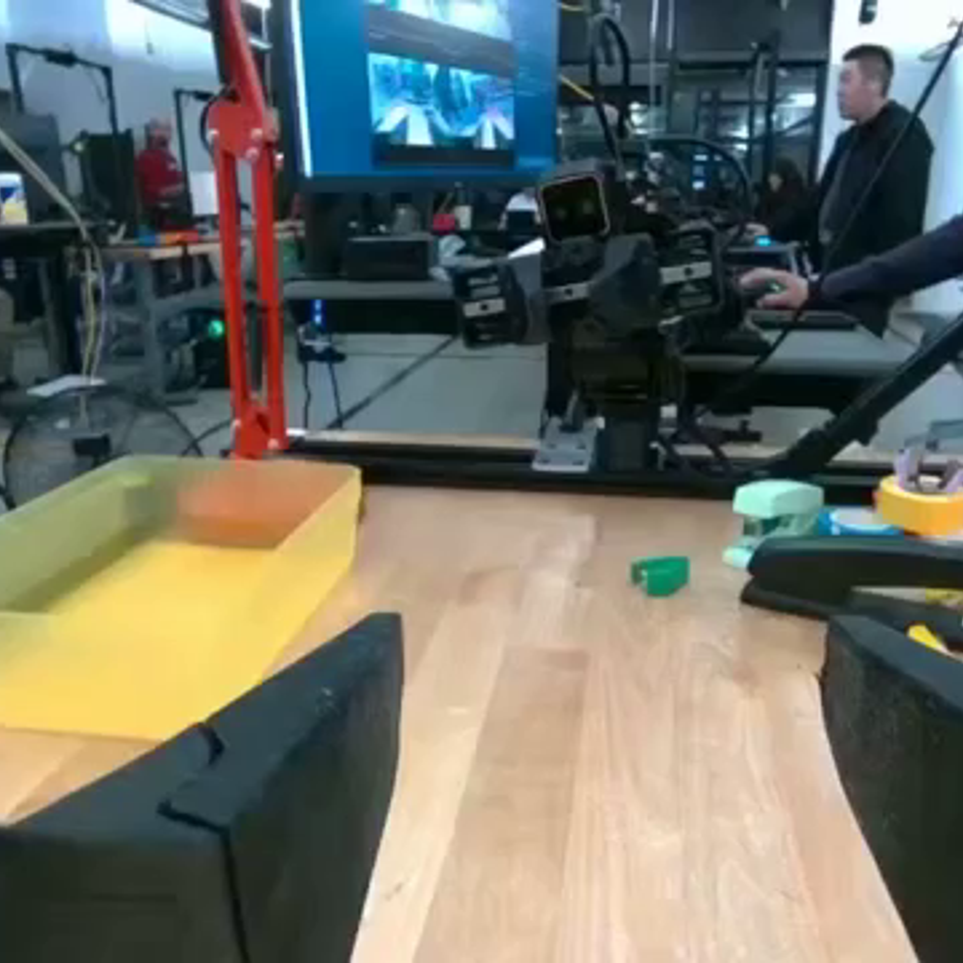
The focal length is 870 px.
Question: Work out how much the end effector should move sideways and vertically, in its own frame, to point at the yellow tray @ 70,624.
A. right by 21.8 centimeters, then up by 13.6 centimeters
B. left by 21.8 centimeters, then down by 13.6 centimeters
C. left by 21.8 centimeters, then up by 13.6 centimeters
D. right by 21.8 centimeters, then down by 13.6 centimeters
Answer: B.

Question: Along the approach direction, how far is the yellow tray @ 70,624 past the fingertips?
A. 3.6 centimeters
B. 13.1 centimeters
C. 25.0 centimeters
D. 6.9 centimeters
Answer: C.

